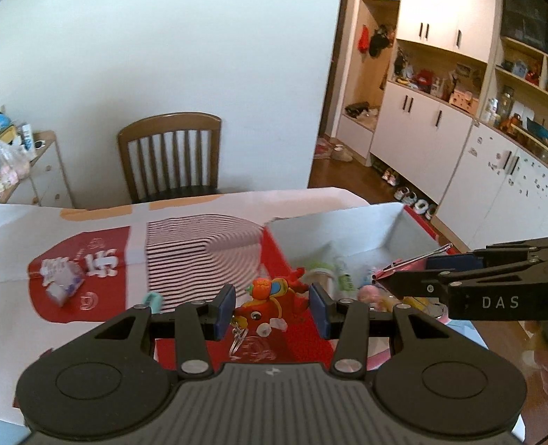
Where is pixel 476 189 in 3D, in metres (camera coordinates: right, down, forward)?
(1.461, -0.248, 1.455)

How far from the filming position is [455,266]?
17.2 cm

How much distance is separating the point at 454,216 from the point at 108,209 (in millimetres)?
2133

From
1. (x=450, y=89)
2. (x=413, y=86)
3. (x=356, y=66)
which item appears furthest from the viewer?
(x=356, y=66)

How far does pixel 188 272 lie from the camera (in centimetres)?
38.8

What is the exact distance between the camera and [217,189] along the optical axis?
125.0cm

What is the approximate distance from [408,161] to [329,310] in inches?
92.19

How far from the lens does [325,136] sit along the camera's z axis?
3.02m

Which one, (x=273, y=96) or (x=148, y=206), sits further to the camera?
(x=273, y=96)

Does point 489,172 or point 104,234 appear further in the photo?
point 489,172

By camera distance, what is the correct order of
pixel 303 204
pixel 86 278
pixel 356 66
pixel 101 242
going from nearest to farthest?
pixel 86 278
pixel 101 242
pixel 303 204
pixel 356 66

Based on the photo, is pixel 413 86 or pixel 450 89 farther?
pixel 413 86

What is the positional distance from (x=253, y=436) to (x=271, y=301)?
0.10 m

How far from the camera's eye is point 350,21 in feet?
6.97

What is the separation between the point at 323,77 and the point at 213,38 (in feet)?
1.80

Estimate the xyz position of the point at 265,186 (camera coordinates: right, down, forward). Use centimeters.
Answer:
(-4.7, -19.1, 138.6)

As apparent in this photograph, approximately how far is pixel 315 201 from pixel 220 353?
0.40 meters

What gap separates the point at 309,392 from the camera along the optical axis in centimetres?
5.0

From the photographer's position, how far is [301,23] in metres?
0.89

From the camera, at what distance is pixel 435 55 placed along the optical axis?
1.68 m

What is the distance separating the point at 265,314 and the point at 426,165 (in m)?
2.22

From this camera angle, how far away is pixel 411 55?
1.87 metres

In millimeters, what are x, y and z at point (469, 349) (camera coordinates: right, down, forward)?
(57, 36, 53)
